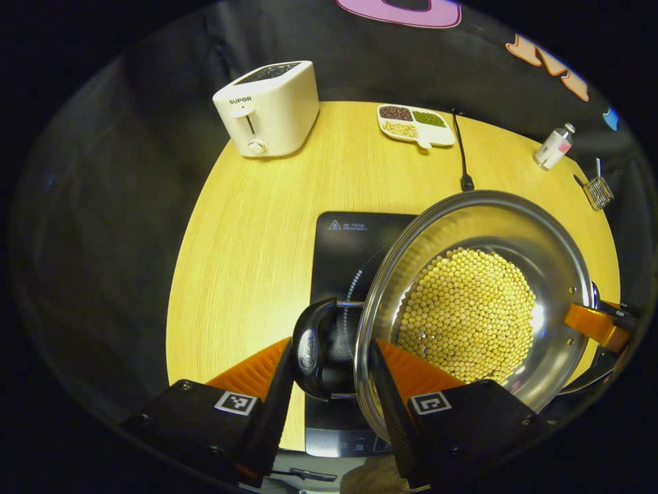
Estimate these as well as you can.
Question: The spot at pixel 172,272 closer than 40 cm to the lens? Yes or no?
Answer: yes

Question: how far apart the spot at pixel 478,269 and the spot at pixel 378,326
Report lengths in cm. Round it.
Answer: 13 cm

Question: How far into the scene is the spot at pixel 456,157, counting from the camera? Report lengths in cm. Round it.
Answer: 34 cm

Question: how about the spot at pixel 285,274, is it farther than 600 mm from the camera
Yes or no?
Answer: no

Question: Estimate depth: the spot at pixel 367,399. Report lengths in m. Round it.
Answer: 0.10 m

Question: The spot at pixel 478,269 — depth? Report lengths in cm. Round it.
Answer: 19 cm

